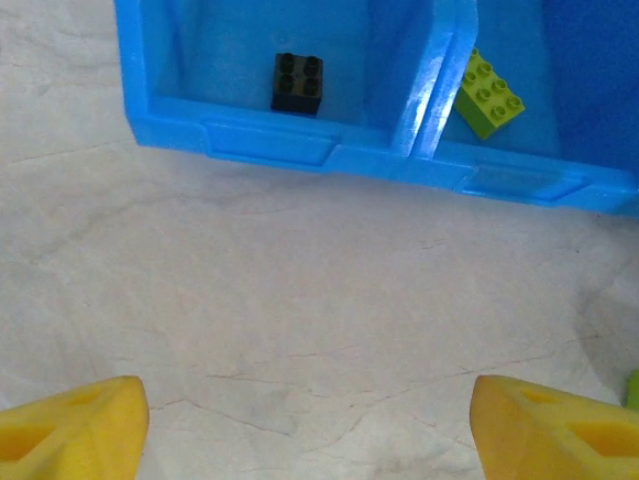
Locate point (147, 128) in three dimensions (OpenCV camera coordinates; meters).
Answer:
(-0.092, -0.060, 0.227)

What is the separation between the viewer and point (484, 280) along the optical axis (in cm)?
28.6

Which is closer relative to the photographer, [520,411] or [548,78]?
[520,411]

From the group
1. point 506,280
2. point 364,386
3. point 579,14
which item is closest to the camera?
point 364,386

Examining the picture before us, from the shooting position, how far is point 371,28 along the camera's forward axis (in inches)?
12.71

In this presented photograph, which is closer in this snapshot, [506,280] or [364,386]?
[364,386]

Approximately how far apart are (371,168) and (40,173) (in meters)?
0.198

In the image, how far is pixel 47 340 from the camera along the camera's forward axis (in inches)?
8.88

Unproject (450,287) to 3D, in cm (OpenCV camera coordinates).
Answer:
(8.4, 3.1, 28.0)

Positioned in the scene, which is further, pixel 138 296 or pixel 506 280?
pixel 506 280

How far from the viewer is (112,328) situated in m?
0.234

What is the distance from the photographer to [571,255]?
0.305m

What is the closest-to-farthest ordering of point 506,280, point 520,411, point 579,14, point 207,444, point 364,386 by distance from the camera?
point 520,411
point 207,444
point 364,386
point 506,280
point 579,14

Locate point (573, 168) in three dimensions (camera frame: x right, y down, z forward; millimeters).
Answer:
(150, -42, 258)

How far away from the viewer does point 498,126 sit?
30.1cm

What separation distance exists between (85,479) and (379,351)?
0.206 metres

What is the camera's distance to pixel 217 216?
265 mm

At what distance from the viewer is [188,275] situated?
0.250 metres

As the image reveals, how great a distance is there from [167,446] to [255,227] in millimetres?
130

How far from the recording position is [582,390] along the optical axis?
276 mm

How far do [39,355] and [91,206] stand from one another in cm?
8.7

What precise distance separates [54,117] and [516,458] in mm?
299

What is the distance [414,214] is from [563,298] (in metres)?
0.115
